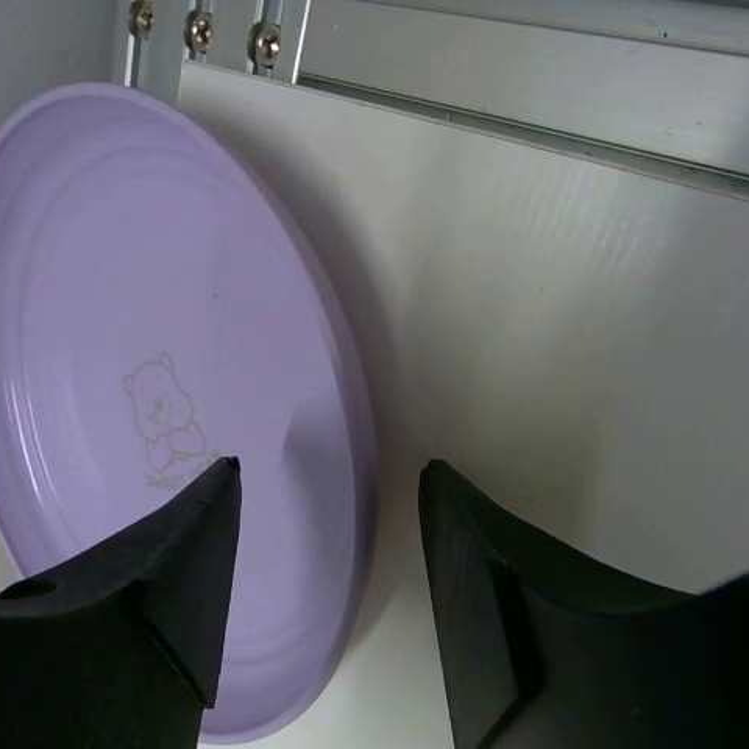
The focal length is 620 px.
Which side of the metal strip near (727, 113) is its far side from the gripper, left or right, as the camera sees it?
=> Right
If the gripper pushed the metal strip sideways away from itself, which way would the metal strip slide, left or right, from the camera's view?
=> Right
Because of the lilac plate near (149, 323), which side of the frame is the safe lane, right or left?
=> Right
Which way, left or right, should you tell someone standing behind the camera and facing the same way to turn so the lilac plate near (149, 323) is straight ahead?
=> Left
